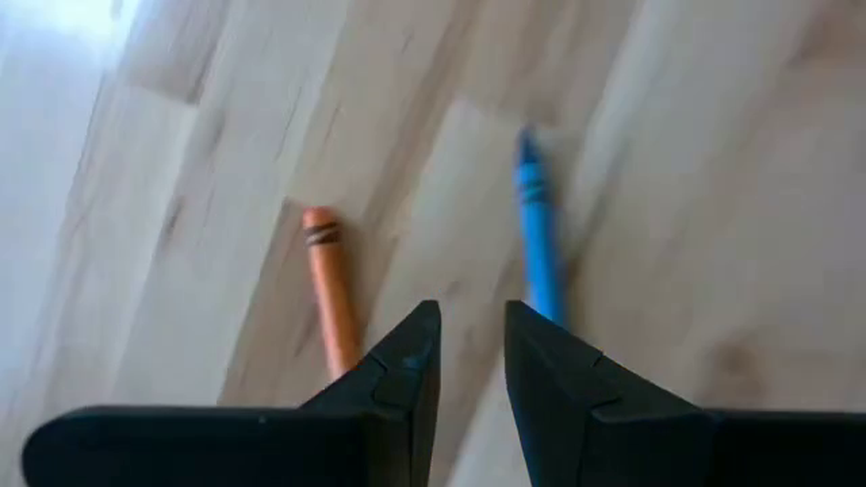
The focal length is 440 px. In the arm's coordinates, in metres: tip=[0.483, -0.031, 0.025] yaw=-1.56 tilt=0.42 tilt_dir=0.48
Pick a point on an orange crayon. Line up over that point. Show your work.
Orange crayon: pixel (329, 283)
Going straight down, the gripper lands at: (487, 310)
Gap right in the picture ≈ -0.050 m
Gap up in the picture ≈ 0.009 m
Picture right, in the arm's axes = (cos(yaw), sin(yaw)) = (cos(-1.56), sin(-1.56)) = (0.011, -1.000)
Picture up, in the arm's axes = (-sin(yaw), cos(yaw)) = (1.000, 0.011)
Move = gap right × picture right + gap up × picture up = -0.050 × (0.011, -1.000) + 0.009 × (1.000, 0.011) = (0.008, 0.050) m
Goal = tip + move = (0.483, -0.031) + (0.008, 0.050) = (0.491, 0.019) m
Length of the move = √(0.008² + 0.050²) = 0.051 m
Lined up before the move (within 0.02 m)? 0.051 ≥ 0.02, so no
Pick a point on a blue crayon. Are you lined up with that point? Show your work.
Blue crayon: pixel (539, 237)
Going straight down, the gripper lands at: (487, 310)
Gap right in the picture ≈ 0.016 m
Gap up in the picture ≈ 0.022 m
Picture right, in the arm's axes = (cos(yaw), sin(yaw)) = (cos(-1.56), sin(-1.56)) = (0.011, -1.000)
Picture up, in the arm's axes = (-sin(yaw), cos(yaw)) = (1.000, 0.011)
Move = gap right × picture right + gap up × picture up = 0.016 × (0.011, -1.000) + 0.022 × (1.000, 0.011) = (0.022, -0.016) m
Goal = tip + move = (0.483, -0.031) + (0.022, -0.016) = (0.505, -0.047) m
Length of the move = √(0.022² + (-0.016)²) = 0.027 m
Lined up (within 0.02 m)? 0.027 ≥ 0.02, so no
